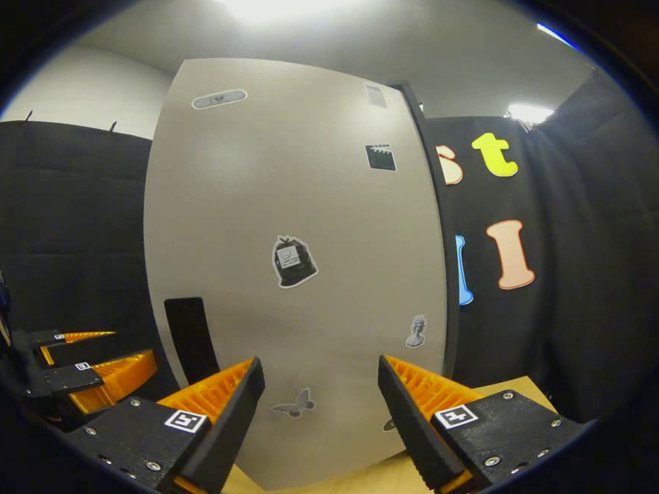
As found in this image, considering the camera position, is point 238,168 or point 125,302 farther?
point 125,302

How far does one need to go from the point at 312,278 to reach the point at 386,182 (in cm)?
16.4

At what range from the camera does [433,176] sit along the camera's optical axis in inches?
12.81

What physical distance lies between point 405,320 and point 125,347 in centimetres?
137.8

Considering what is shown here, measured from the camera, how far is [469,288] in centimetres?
80.4

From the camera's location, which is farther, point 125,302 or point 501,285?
point 125,302

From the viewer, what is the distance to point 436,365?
30.2 cm

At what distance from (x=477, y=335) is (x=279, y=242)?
0.901 m

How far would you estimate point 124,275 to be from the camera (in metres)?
0.983

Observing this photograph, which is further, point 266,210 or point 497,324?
point 497,324

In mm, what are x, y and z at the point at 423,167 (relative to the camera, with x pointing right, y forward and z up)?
(142, 324, 135)

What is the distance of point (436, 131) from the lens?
1.032 metres

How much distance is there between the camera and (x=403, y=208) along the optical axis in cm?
29.3

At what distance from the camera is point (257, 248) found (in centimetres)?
20.6

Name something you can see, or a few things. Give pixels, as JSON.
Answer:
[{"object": "dark handle", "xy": [188, 336]}]

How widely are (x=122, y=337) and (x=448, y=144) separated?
2.037 m

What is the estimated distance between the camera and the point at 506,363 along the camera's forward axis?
2.141 feet

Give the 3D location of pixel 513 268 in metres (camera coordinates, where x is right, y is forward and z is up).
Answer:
(0.735, 0.744, -0.090)
